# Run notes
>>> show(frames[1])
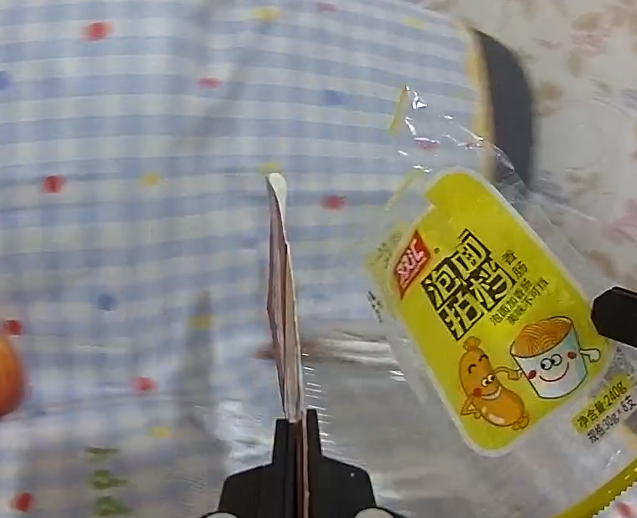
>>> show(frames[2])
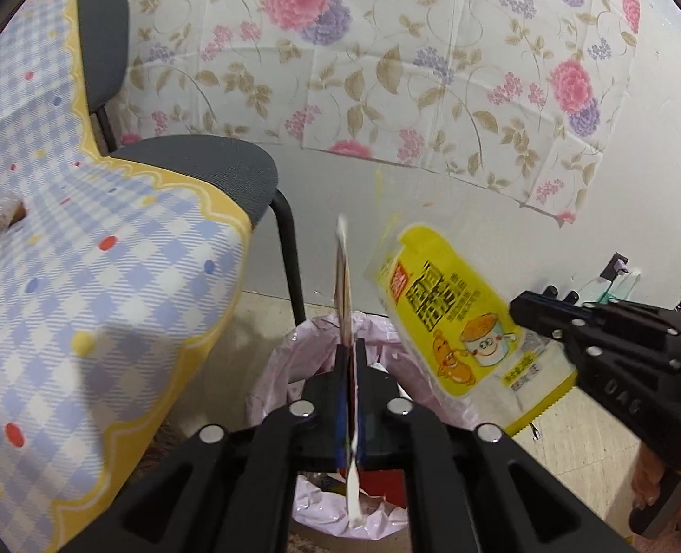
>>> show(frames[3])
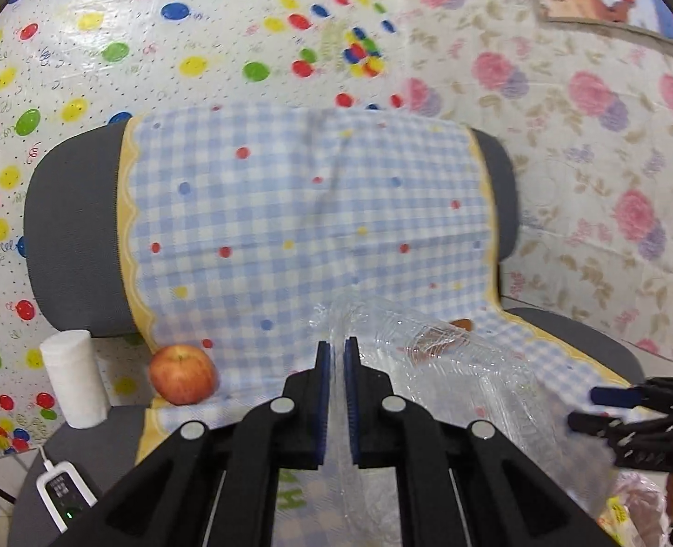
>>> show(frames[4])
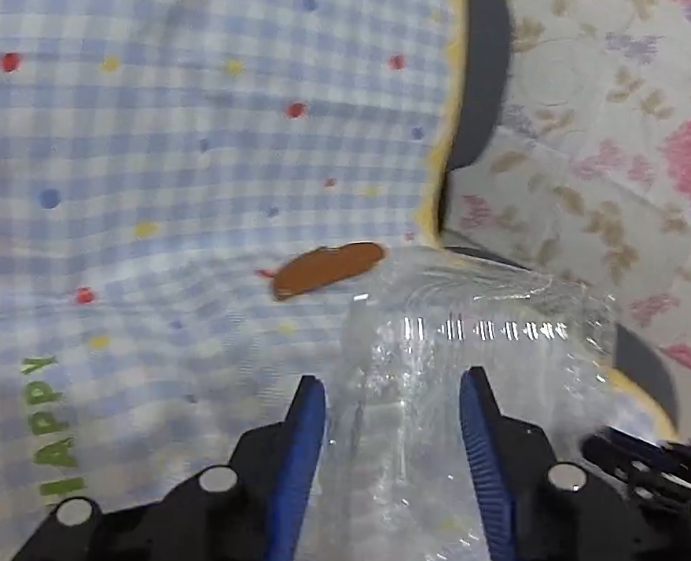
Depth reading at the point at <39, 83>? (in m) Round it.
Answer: 0.25 m
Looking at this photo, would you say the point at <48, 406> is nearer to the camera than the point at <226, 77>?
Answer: yes
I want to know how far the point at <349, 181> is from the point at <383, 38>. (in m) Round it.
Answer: 0.15 m
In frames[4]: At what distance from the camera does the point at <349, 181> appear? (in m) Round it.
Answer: 0.49 m
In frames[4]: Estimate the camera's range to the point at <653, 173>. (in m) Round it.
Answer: 0.56 m
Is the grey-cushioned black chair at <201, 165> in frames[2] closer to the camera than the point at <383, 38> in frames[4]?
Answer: yes
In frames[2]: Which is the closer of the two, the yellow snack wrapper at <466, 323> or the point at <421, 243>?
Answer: the yellow snack wrapper at <466, 323>
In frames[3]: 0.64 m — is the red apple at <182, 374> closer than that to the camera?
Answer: yes
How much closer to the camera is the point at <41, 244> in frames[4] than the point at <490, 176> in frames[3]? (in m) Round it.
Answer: 0.16 m
